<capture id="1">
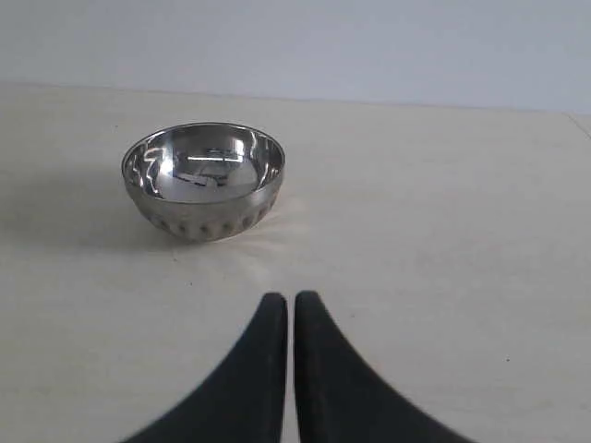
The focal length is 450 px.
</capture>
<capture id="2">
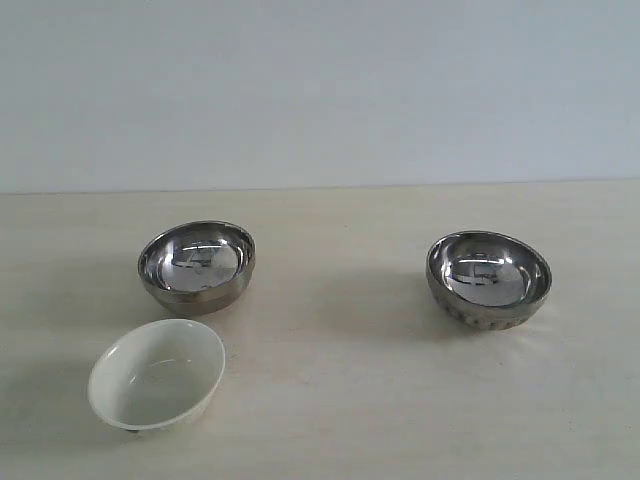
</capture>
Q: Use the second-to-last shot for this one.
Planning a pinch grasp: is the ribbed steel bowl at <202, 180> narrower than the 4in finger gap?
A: no
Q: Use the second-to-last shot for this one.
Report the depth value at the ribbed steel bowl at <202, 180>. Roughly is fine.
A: 17in
